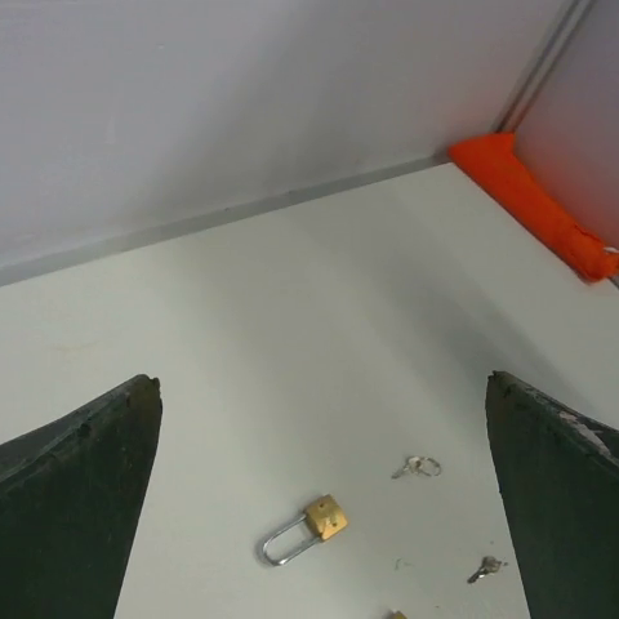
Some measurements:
To push the small silver key at x=489, y=568 away from the padlock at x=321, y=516, should I put my hand on the right or left side of the small silver key at x=489, y=568, as seen from the camera? -> left
A tight bounding box around the small silver key at x=489, y=568 must grow to also include the padlock. Which side edge has to be pushed outward, the right or left one? -> left
